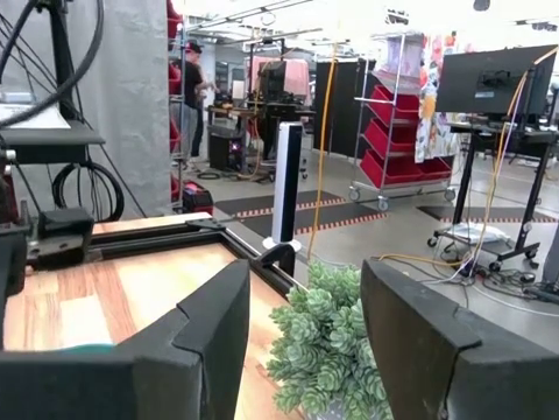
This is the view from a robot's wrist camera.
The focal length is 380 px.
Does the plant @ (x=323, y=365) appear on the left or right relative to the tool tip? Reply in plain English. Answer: Relative to the gripper, the plant @ (x=323, y=365) is on the right.
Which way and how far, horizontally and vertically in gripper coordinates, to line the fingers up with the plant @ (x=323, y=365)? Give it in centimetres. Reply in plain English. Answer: To center the plant @ (x=323, y=365) on the tool axis, the gripper moves 2.7 centimetres right and 13.5 centimetres down.
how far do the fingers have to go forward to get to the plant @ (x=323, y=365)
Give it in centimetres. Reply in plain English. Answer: Ignoring sideways offset, the plant @ (x=323, y=365) is ahead of the fingertips along the tool axis by 11.0 centimetres.
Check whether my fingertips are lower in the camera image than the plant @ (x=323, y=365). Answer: No.
